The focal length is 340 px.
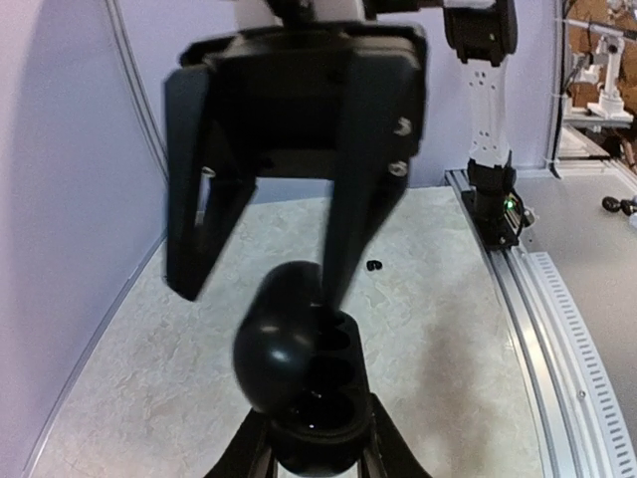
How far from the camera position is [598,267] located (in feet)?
1.480

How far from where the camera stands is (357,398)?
7.2 cm

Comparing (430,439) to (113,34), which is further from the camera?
(113,34)

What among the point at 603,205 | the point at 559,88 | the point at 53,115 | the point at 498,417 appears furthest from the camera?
the point at 559,88

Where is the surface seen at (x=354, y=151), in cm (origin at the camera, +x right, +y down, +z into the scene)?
(1.1, -2.2, 9.0)

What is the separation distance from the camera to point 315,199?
0.803 meters

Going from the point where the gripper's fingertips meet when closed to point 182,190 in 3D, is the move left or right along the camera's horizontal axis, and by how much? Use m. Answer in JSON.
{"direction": "left", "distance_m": 0.041}

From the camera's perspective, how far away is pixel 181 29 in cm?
65.1

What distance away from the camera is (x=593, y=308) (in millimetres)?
394

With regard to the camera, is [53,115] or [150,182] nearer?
[53,115]

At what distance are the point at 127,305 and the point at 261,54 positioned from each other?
2.139 feet

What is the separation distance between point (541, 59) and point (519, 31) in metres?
0.087

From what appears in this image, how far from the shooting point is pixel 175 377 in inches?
17.79

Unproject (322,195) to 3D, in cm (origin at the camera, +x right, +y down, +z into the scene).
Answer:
(1.8, -9.5, 84.0)

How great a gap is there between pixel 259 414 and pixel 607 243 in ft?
2.328

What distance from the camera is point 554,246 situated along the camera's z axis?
0.518 meters

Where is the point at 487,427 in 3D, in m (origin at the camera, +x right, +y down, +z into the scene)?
(0.199, 0.224, 0.314)

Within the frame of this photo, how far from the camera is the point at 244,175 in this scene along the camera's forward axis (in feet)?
0.463

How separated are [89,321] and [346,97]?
69.5cm

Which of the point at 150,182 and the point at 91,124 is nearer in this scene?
the point at 91,124

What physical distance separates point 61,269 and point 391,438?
2.179 ft

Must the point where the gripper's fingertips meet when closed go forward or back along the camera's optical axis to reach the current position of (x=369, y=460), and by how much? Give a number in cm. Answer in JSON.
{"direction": "back", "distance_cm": 2.4}

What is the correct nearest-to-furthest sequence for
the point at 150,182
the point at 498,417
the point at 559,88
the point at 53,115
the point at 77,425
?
the point at 498,417 → the point at 77,425 → the point at 53,115 → the point at 559,88 → the point at 150,182

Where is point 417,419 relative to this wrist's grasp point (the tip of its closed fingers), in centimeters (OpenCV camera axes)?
(12.0, 16.6, 25.4)

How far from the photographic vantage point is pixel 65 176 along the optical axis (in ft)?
1.744

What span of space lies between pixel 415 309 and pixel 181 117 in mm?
456

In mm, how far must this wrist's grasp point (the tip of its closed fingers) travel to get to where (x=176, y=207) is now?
74
